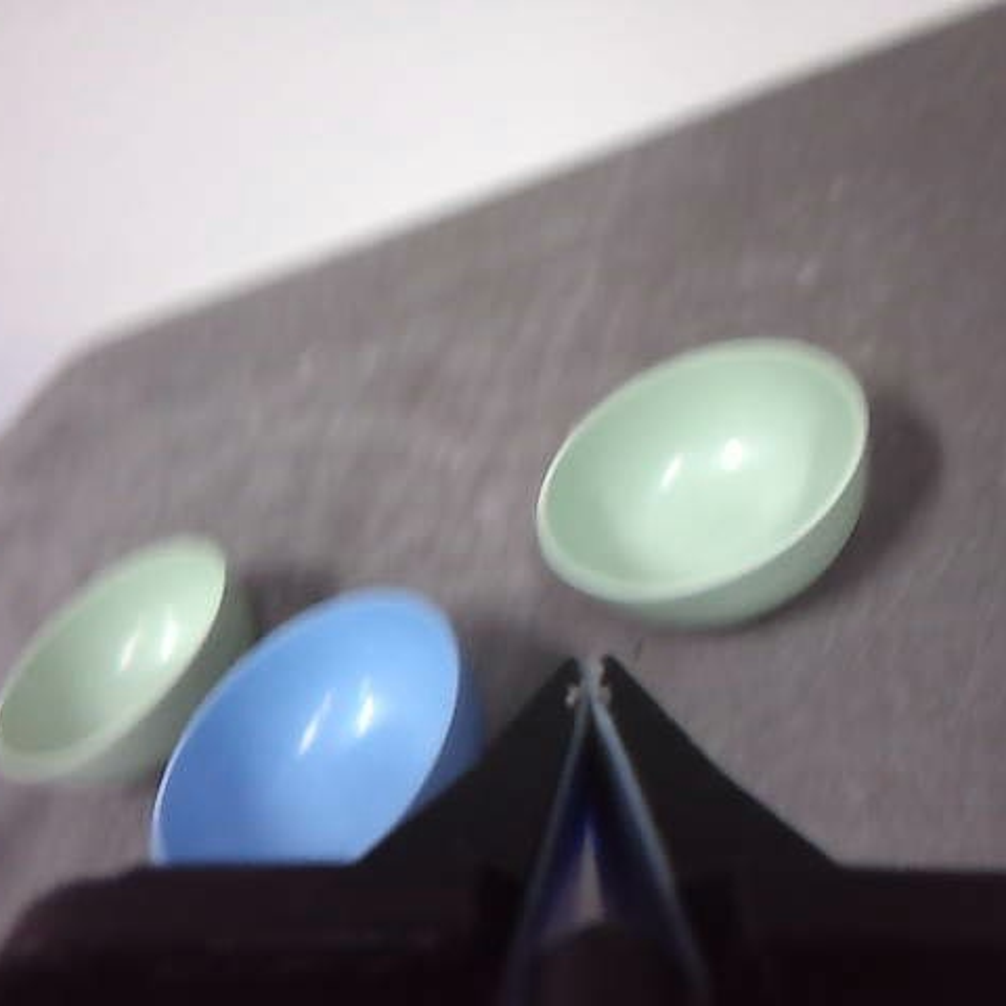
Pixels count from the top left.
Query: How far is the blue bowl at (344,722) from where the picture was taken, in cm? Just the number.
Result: 42.7
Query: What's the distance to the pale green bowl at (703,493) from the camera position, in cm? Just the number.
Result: 41.3
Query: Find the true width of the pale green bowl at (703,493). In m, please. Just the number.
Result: 0.126
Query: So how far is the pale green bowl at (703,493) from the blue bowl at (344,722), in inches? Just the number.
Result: 7.5
